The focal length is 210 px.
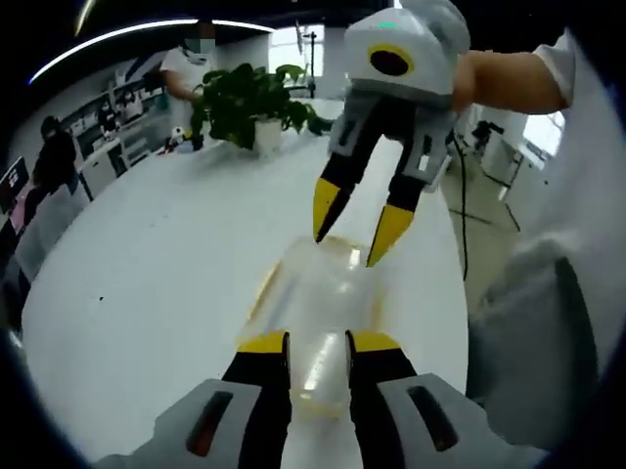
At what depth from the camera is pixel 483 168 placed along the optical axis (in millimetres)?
2650

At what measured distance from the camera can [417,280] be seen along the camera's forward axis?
0.284 m

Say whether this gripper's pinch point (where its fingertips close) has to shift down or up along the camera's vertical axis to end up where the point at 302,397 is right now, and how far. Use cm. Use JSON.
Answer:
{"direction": "down", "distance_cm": 12.2}

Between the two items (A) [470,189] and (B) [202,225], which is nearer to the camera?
(B) [202,225]

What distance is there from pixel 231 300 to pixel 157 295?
0.133 m

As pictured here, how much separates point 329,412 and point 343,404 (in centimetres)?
1.9

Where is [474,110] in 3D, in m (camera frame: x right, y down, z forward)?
(3.321, -2.650, 2.846)

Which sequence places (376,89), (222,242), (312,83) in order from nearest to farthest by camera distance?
(376,89), (222,242), (312,83)

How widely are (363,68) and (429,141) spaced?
70 millimetres

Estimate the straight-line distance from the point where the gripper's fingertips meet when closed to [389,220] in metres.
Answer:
0.081

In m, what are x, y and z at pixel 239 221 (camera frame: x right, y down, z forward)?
(-0.147, -0.026, 0.365)

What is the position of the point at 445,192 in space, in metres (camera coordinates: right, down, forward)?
(1.439, -0.483, 2.004)

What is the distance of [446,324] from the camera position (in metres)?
0.229

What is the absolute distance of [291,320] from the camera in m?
0.239

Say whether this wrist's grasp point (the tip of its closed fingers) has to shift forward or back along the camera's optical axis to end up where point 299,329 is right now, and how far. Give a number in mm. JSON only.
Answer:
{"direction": "forward", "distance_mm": 107}

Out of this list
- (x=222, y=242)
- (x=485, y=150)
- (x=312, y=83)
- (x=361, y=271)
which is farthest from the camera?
(x=485, y=150)

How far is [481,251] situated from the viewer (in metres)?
1.420

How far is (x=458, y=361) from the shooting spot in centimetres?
18.9

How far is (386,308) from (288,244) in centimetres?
17.8

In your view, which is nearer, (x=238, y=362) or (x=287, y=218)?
(x=238, y=362)

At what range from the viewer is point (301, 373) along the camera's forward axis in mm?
192

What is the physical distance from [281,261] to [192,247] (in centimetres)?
16.6

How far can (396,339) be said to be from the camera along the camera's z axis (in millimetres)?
222

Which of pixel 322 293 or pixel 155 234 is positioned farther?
pixel 155 234

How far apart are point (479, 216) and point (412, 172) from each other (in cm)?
236.8

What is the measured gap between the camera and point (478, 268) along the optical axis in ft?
4.262

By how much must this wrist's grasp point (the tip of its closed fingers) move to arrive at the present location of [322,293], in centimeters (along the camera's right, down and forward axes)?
(0.8, 2.7, 14.4)
